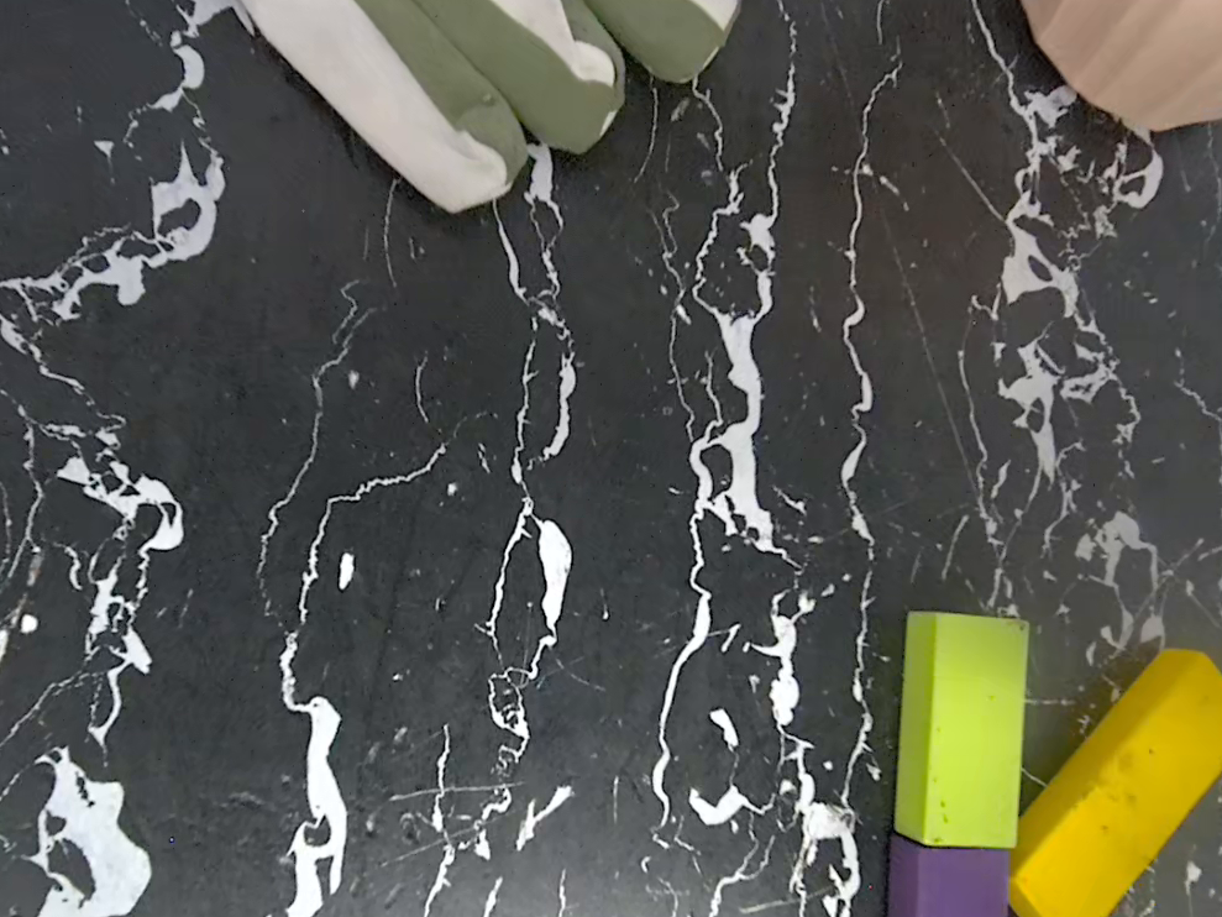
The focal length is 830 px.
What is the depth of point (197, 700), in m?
0.205
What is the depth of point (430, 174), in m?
0.213
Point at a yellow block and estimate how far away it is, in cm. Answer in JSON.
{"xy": [1174, 728], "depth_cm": 24.7}
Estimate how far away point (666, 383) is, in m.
0.233
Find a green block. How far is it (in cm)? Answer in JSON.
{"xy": [969, 656], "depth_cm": 23.3}
